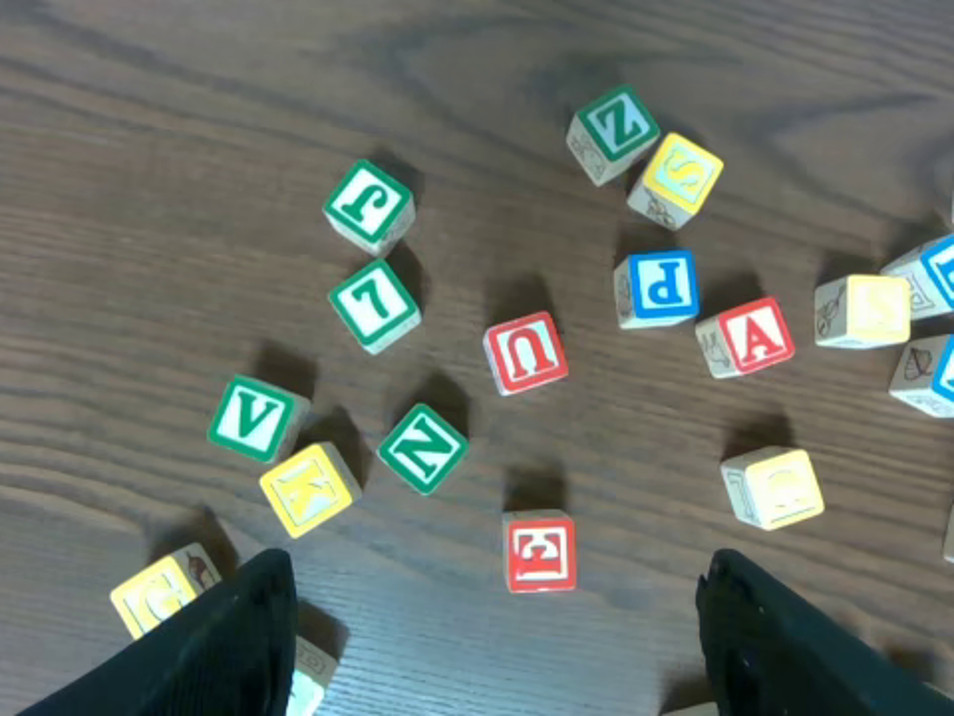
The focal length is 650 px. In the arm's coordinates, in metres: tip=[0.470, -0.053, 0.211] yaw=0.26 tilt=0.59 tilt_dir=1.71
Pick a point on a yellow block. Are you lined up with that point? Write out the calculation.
Yellow block: at (311, 486)
Going straight down, the gripper lands at: (454, 487)
Gap right in the picture: about -0.063 m
Gap up in the picture: about 0.002 m
Picture right, in the arm's axes = (cos(yaw), sin(yaw)) = (cos(0.26), sin(0.26)) = (0.966, 0.257)
Picture up, in the arm's axes = (-sin(yaw), cos(yaw)) = (-0.257, 0.966)
Move = gap right * picture right + gap up * picture up = -0.063 * (0.966, 0.257) + 0.002 * (-0.257, 0.966) = (-0.061, -0.014) m
Target = tip + move = (0.470, -0.053) + (-0.061, -0.014) = (0.409, -0.067) m
Length of the move = sqrt((-0.061)^2 + (-0.014)^2) = 0.063 m
Lined up (within 0.02 m)? 0.063 >= 0.02, so no
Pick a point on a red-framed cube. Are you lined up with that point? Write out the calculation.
Red-framed cube: at (521, 341)
Going straight down, the gripper lands at: (454, 487)
Gap right in the picture: about 0.027 m
Gap up in the picture: about 0.066 m
Picture right, in the arm's axes = (cos(yaw), sin(yaw)) = (cos(0.26), sin(0.26)) = (0.966, 0.257)
Picture up, in the arm's axes = (-sin(yaw), cos(yaw)) = (-0.257, 0.966)
Move = gap right * picture right + gap up * picture up = 0.027 * (0.966, 0.257) + 0.066 * (-0.257, 0.966) = (0.009, 0.071) m
Target = tip + move = (0.470, -0.053) + (0.009, 0.071) = (0.479, 0.018) m
Length of the move = sqrt(0.009^2 + 0.071^2) = 0.072 m
Lined up (within 0.02 m)? 0.072 >= 0.02, so no
